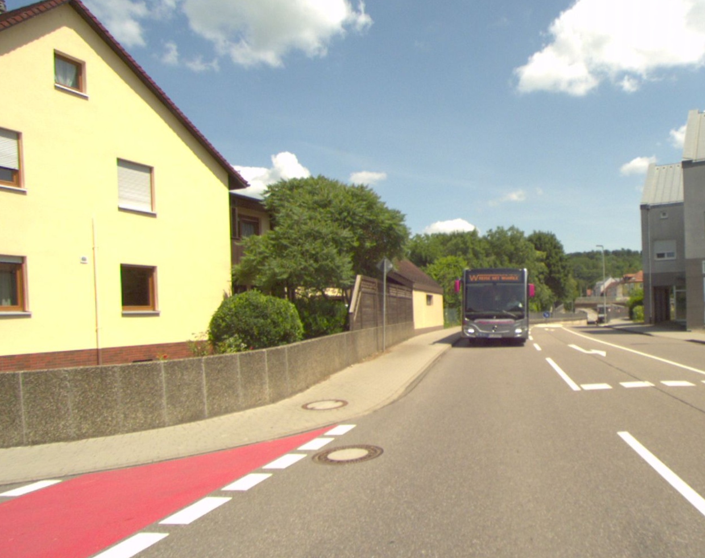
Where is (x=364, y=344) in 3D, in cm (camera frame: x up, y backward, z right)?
(-184, -1468, 48)

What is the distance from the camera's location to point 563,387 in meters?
9.46

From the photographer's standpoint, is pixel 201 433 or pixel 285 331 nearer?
pixel 201 433

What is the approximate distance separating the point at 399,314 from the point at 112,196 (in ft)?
33.4

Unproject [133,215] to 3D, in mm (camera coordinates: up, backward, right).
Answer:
(1567, -15533, -5322)

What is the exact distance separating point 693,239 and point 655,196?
13.1m

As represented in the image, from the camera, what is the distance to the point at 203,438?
793cm

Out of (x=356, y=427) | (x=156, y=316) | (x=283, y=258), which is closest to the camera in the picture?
(x=356, y=427)

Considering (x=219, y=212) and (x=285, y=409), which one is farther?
(x=219, y=212)

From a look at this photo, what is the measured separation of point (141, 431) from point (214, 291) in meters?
9.59

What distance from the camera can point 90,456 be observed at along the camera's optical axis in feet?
25.1

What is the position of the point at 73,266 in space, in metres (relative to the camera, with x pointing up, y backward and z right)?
(0.20, -14.26, -6.17)

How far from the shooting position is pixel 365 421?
8.20 meters

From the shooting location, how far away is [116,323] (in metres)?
14.9

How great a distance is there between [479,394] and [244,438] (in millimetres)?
4367

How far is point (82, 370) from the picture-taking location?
46.5 ft

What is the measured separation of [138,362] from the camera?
15.3 meters

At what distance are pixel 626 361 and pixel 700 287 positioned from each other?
13694mm

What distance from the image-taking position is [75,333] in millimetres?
14136

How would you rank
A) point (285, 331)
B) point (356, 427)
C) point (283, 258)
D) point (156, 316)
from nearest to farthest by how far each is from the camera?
1. point (356, 427)
2. point (285, 331)
3. point (283, 258)
4. point (156, 316)

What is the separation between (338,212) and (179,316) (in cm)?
544

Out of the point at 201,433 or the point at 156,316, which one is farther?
the point at 156,316

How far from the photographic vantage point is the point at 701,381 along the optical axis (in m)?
9.02
